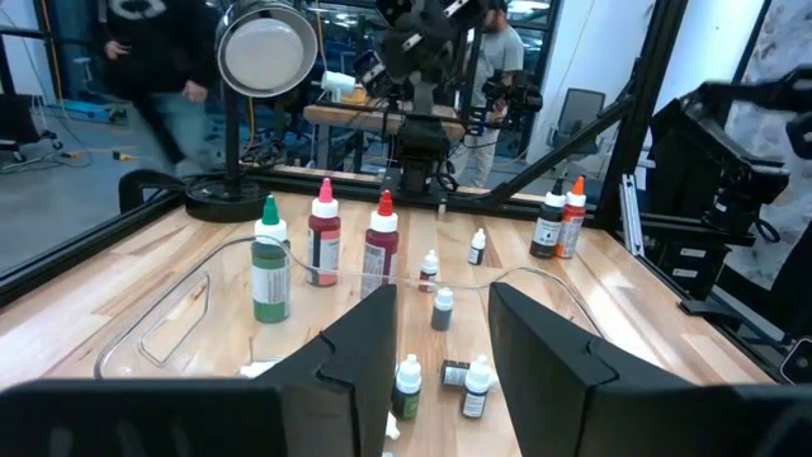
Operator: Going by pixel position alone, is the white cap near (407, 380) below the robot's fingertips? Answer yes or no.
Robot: Yes.
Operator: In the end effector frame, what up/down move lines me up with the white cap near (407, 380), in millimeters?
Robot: Down by 145 millimetres.
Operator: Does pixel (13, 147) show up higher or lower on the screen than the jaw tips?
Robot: Higher.
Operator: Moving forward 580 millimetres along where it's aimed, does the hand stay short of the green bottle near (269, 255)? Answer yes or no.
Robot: No.
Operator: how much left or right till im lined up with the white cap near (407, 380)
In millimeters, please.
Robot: Left by 12 millimetres.
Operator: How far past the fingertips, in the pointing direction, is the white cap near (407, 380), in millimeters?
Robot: 145 millimetres.
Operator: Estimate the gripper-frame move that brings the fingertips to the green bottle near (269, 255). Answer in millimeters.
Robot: Left by 137 millimetres / down by 90 millimetres / forward by 242 millimetres.
